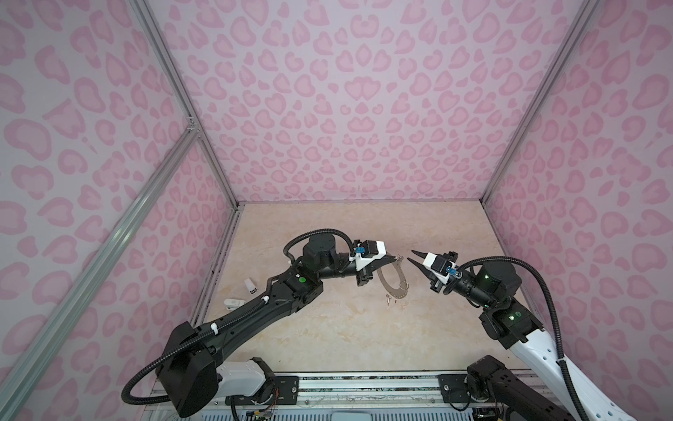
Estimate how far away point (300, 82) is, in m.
0.87
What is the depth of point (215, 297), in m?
0.95
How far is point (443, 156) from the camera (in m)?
1.10
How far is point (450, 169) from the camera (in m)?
1.14
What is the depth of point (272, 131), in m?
1.00
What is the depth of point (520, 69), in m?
0.84
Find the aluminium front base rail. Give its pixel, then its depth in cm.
(395, 390), 76.3 cm
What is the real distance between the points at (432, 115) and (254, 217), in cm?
85.2
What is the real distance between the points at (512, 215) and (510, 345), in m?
0.74
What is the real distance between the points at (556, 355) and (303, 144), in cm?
96.6
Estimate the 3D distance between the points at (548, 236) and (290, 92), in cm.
101.8
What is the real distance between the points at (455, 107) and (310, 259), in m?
0.78
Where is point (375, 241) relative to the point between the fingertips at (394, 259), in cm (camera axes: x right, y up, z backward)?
-5.9, 4.9, 9.6
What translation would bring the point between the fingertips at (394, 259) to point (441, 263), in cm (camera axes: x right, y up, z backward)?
7.0, 0.8, 12.6
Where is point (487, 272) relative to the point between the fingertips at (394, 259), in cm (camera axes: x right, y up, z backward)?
15.6, -0.9, 13.7
